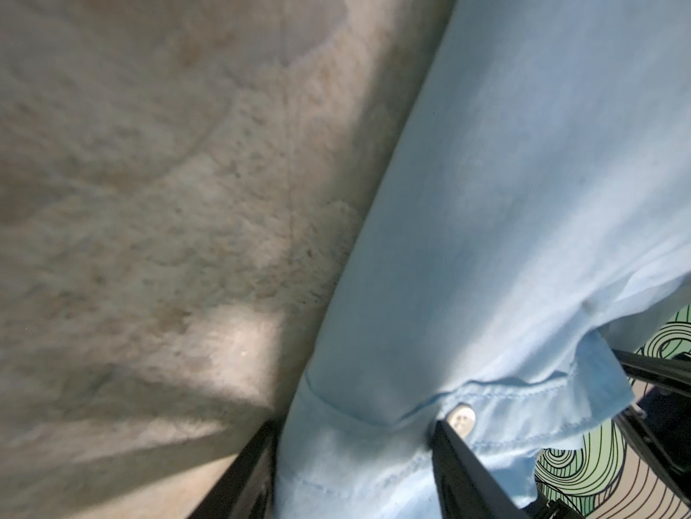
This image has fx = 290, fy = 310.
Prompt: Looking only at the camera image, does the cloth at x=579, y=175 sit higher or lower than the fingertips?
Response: The cloth at x=579, y=175 is higher in the camera image.

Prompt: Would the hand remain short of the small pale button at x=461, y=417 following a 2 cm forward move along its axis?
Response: no

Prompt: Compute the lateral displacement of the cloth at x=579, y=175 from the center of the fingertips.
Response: 4.8 cm to the right.

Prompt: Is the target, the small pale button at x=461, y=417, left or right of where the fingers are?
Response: From what I can see, right.

